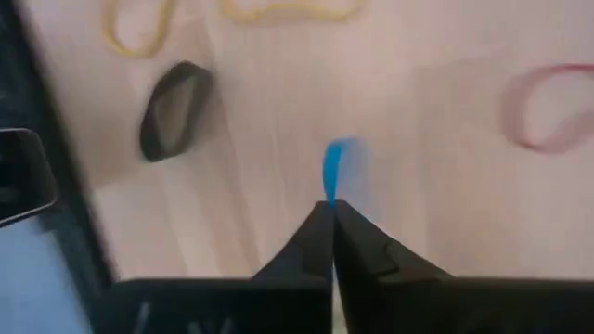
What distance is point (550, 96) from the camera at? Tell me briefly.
Depth: 0.135 m.
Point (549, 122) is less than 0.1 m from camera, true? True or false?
false
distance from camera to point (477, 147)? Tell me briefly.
Roughly 0.143 m from the viewpoint.
